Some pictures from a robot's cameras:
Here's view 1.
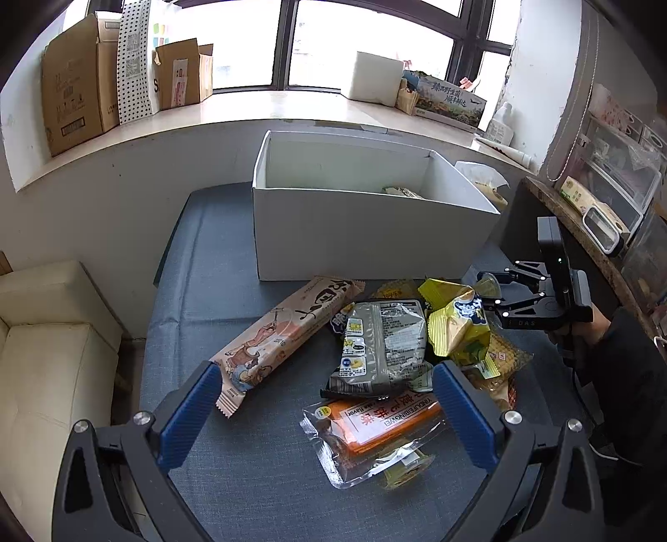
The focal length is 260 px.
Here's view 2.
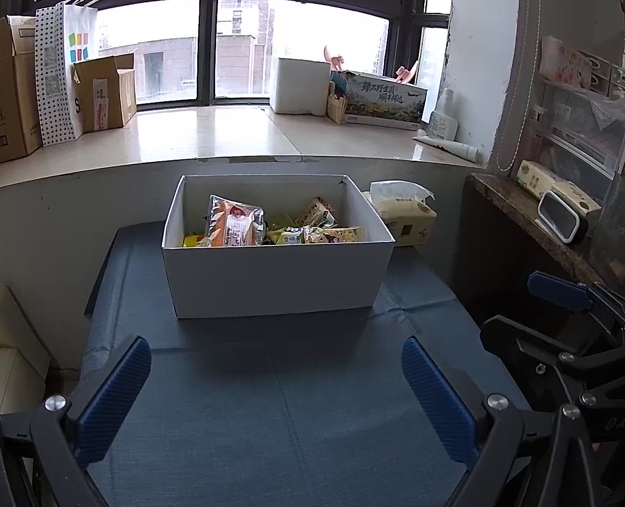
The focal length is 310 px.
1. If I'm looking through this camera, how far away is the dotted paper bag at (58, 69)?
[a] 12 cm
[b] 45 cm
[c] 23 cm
[b] 45 cm
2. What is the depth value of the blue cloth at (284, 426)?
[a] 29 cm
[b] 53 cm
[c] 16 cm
[a] 29 cm
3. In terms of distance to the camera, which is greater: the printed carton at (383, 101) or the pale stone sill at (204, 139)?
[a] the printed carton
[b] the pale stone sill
[a] the printed carton
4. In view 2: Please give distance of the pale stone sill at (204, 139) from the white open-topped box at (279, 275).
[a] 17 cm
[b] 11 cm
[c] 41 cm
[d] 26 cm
[c] 41 cm
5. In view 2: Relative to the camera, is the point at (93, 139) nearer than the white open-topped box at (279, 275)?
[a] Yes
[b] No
[b] No
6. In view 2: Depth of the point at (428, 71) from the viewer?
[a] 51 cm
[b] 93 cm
[b] 93 cm
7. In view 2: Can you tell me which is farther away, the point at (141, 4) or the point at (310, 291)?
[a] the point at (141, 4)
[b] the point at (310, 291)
[a] the point at (141, 4)
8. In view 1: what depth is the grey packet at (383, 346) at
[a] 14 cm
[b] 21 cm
[b] 21 cm
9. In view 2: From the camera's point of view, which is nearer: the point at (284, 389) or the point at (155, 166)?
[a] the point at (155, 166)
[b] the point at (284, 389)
[b] the point at (284, 389)
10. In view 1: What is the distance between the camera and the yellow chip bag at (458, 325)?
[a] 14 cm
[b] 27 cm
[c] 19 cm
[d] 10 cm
[c] 19 cm
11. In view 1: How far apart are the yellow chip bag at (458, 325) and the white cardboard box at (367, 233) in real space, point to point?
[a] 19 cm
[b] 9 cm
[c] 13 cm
[c] 13 cm
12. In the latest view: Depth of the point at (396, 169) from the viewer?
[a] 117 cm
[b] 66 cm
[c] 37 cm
[b] 66 cm
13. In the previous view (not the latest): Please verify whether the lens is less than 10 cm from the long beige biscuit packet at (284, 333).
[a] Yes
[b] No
[b] No
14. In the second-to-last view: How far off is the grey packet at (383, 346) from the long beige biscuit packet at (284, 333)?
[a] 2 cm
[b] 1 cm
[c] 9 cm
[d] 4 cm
[c] 9 cm
